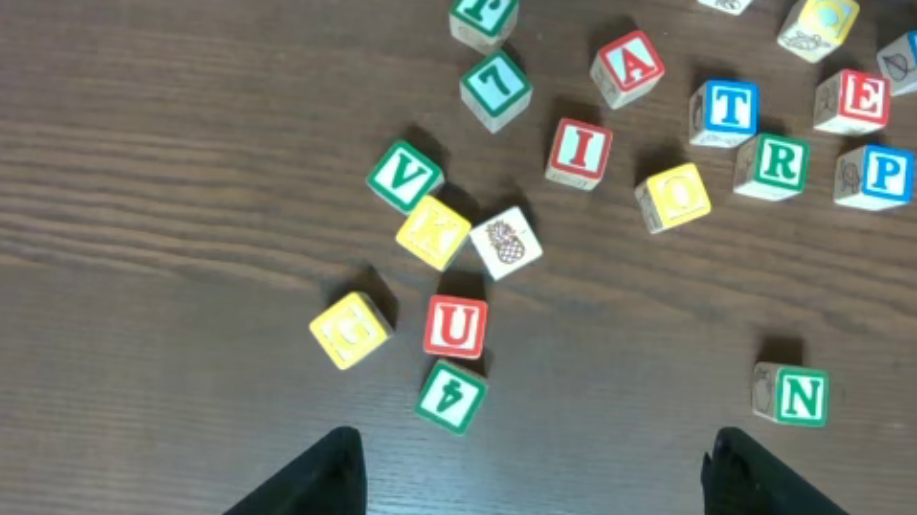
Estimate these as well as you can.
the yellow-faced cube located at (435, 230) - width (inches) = 1.2
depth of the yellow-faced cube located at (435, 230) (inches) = 13.1
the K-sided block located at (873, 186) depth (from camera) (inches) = 14.0
